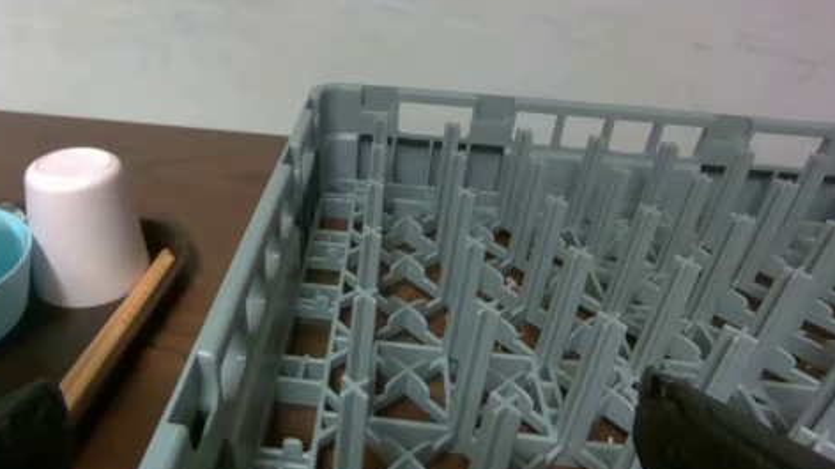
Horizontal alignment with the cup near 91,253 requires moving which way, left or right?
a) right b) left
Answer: b) left
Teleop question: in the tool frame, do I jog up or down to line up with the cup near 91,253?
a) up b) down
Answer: b) down
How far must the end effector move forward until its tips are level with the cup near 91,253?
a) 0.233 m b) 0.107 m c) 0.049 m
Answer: a) 0.233 m
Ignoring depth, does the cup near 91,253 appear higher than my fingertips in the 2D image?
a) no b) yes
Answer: b) yes
